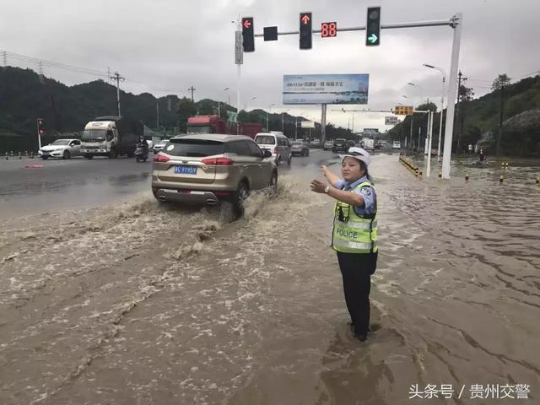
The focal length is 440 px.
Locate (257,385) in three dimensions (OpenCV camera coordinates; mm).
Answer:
(-86, 1282, 3062)

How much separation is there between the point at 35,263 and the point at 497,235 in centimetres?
738

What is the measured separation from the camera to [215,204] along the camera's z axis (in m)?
8.33

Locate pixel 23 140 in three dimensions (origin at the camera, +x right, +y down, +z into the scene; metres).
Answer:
(-24.25, -6.09, 42.88)

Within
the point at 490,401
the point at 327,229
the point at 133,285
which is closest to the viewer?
the point at 490,401

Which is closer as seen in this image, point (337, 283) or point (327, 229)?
point (337, 283)

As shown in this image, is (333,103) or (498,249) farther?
(333,103)

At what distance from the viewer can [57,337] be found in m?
3.59

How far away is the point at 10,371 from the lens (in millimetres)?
3070

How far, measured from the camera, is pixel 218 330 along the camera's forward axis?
3836 mm

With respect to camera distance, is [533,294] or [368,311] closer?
[368,311]

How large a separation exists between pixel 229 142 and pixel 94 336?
17.7 feet

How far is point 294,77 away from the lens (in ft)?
213

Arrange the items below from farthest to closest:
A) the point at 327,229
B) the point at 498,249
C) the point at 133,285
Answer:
the point at 327,229 > the point at 498,249 > the point at 133,285

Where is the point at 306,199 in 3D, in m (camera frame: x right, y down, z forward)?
(1.00, -0.08, 11.91)

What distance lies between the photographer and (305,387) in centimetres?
307

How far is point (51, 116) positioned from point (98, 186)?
64345 millimetres

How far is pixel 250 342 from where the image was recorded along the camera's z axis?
364 cm

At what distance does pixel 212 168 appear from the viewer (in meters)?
8.05

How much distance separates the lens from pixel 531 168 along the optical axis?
31.3 meters

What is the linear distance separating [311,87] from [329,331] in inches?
2512

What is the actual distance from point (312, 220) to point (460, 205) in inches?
192

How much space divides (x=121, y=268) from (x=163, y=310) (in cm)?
133
